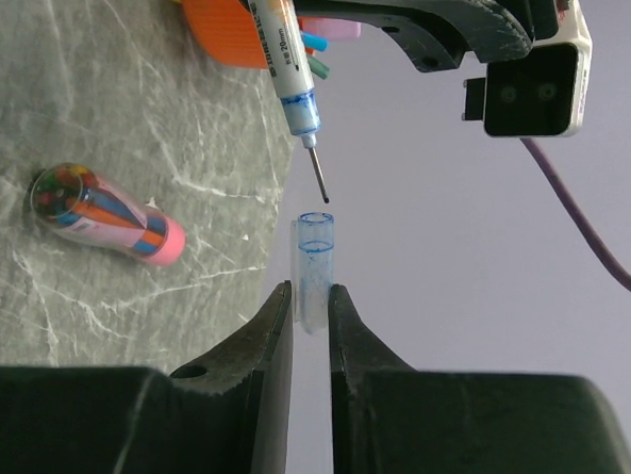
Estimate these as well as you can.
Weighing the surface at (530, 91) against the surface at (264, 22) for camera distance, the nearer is the surface at (264, 22).
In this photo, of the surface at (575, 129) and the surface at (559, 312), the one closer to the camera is the surface at (575, 129).
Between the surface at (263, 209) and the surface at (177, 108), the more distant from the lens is the surface at (263, 209).
